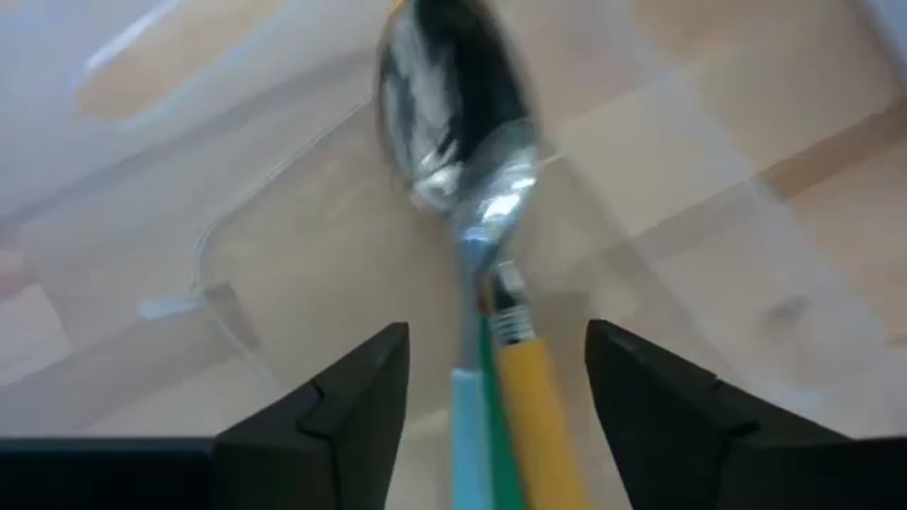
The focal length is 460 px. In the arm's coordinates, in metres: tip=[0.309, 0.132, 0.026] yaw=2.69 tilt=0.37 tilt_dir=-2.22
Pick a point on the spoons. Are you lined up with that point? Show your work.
Spoons: at (492, 206)
Spot straight below the gripper: (487, 327)
Error right in the picture ≈ 0.000 m
Error up in the picture ≈ 0.034 m
Picture right, in the arm's axes = (cos(yaw), sin(yaw)) = (cos(2.69), sin(2.69)) = (-0.900, 0.436)
Picture up, in the arm's axes = (-sin(yaw), cos(yaw)) = (-0.436, -0.900)
Move = error right · picture right + error up · picture up = 0.000 · (-0.900, 0.436) + 0.034 · (-0.436, -0.900) = (-0.015, -0.031) m
New position = tip + move = (0.309, 0.132) + (-0.015, -0.031) = (0.294, 0.101) m
Distance to move = √((-0.015)² + (-0.031)²) = 0.034 m
Lined up (within 0.02 m)? 0.034 ≥ 0.02, so no
